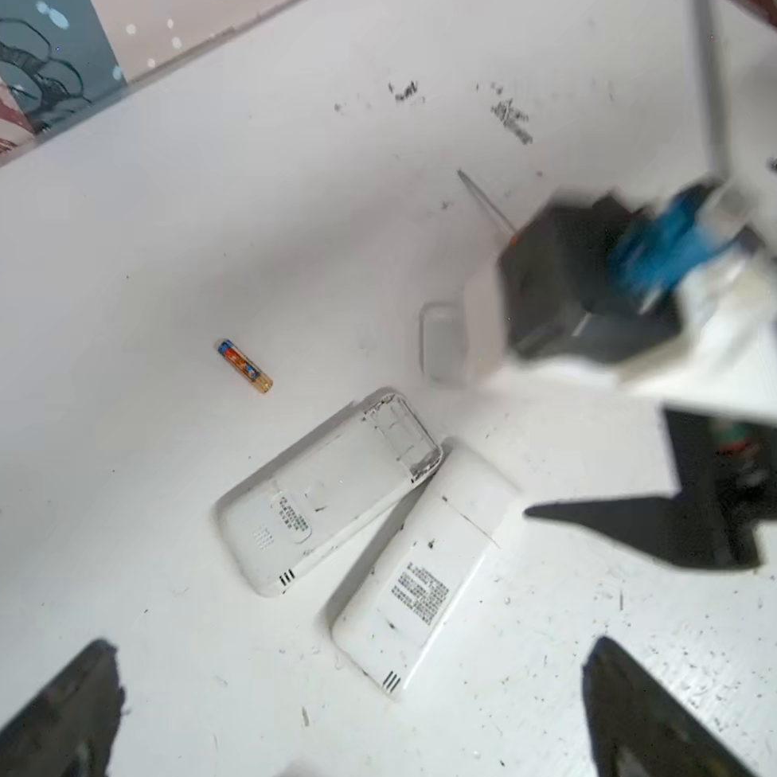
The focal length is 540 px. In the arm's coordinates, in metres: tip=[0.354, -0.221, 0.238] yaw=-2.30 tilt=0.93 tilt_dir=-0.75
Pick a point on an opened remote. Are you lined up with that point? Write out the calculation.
Opened remote: pixel (323, 492)
Spot straight below the gripper: (329, 649)
Gap right in the image ≈ -0.004 m
Gap up in the image ≈ 0.077 m
Image right, in the arm's axes = (cos(yaw), sin(yaw)) = (cos(-2.30), sin(-2.30)) = (-0.666, -0.746)
Image up, in the arm's axes = (-sin(yaw), cos(yaw)) = (0.746, -0.666)
Move = gap right · image right + gap up · image up = -0.004 · (-0.666, -0.746) + 0.077 · (0.746, -0.666) = (0.060, -0.048) m
New position = tip + move = (0.354, -0.221) + (0.060, -0.048) = (0.414, -0.269) m
Distance to move = √(0.060² + (-0.048)²) = 0.077 m
Lined up (within 0.02 m)? 0.077 ≥ 0.02, so no
